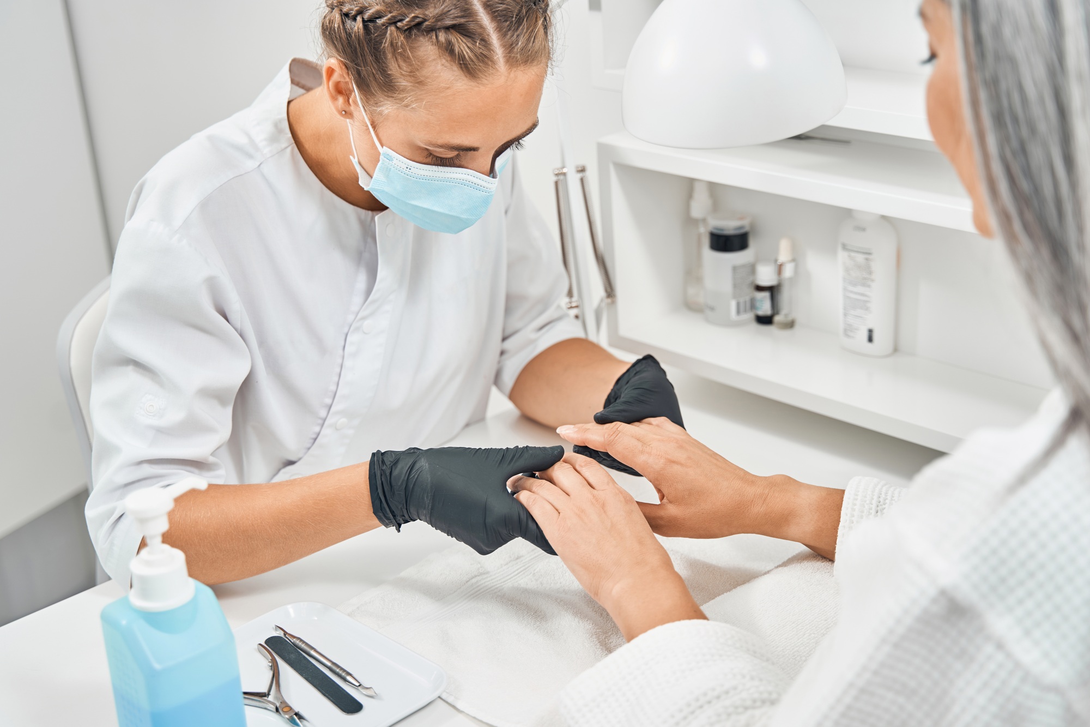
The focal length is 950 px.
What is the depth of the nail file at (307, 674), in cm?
86.9
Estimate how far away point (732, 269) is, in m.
1.47
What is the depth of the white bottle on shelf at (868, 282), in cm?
133.3
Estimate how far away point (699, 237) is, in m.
1.57
